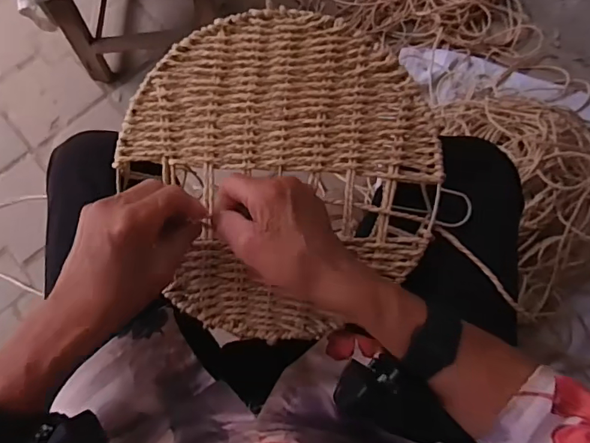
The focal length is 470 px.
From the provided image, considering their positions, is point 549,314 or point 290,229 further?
point 549,314

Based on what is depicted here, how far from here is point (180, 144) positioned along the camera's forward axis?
1.325 ft

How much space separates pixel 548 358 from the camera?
0.949 metres

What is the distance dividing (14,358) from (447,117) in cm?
93.2

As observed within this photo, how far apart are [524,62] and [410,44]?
27.5 cm

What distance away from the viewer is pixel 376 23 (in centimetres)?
111.9

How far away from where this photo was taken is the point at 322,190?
95.6cm

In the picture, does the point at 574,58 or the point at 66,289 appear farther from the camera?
the point at 574,58

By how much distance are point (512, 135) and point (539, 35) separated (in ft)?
1.196

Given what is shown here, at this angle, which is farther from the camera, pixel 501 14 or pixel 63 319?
pixel 501 14

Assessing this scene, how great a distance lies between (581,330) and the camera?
3.109 feet

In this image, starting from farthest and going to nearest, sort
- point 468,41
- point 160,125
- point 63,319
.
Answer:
point 468,41
point 160,125
point 63,319

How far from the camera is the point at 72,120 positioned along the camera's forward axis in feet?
3.306

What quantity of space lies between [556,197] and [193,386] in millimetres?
775

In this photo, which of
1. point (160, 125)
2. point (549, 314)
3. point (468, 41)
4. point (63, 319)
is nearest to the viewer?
point (63, 319)

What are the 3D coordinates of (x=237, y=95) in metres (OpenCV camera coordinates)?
(-0.052, -0.113, 0.406)

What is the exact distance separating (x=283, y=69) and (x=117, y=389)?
307 mm

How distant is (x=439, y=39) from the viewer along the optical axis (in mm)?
1105

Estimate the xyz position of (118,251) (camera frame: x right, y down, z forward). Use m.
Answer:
(-0.118, 0.019, 0.306)

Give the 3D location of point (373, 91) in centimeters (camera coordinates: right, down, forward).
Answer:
(6.8, -11.7, 41.6)

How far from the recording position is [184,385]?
1.352 ft

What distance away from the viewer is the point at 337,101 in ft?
1.358

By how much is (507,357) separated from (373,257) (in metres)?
0.130
